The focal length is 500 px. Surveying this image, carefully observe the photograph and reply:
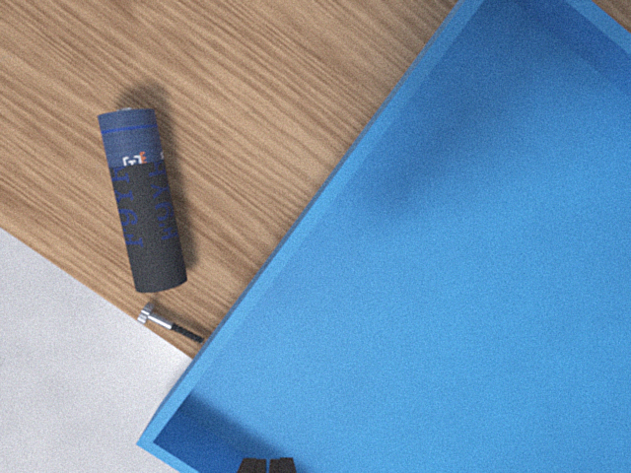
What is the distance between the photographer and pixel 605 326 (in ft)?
0.704

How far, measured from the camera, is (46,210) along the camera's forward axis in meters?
0.213

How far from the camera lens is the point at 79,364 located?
0.751ft

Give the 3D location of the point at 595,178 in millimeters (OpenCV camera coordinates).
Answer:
(112, -23, 201)

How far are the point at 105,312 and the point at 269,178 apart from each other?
95 millimetres

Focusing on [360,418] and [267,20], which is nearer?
[267,20]

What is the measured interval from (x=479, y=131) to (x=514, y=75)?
0.079ft

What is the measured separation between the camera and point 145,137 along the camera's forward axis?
0.616 ft

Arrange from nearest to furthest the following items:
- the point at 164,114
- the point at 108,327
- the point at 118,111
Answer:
the point at 118,111 < the point at 164,114 < the point at 108,327

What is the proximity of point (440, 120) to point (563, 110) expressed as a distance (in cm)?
4.8

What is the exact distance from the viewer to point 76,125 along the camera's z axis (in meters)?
0.205

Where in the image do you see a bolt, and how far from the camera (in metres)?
(166, 323), 0.215 metres

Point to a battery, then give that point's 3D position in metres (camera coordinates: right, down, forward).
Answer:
(143, 198), at (-0.065, -0.014, 0.190)

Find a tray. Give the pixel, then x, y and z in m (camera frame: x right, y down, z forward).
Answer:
[445,275], at (0.054, 0.016, 0.211)

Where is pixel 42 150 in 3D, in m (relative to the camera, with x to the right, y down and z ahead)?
(-0.112, -0.036, 0.207)

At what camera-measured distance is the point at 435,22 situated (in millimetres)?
193

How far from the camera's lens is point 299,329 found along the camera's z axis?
21.8 cm

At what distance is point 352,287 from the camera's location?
8.41 inches

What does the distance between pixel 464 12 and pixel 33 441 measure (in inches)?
10.25

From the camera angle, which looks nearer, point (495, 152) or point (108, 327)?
point (495, 152)
